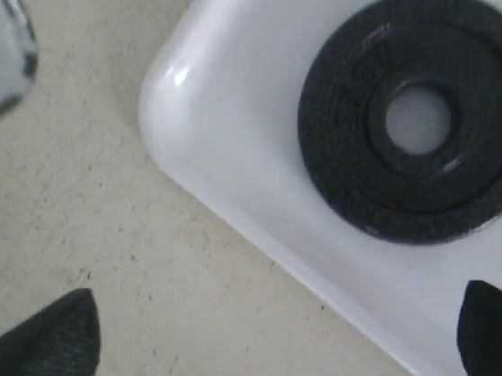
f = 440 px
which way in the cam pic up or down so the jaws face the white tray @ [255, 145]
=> up
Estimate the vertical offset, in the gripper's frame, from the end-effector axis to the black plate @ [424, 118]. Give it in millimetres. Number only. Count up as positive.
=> +40
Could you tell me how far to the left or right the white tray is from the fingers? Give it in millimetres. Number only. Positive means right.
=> -9
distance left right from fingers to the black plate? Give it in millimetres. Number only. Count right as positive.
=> +59
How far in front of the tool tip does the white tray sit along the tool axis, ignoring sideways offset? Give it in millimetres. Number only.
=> 83
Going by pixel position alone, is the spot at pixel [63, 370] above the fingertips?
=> no
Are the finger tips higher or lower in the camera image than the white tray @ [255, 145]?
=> lower
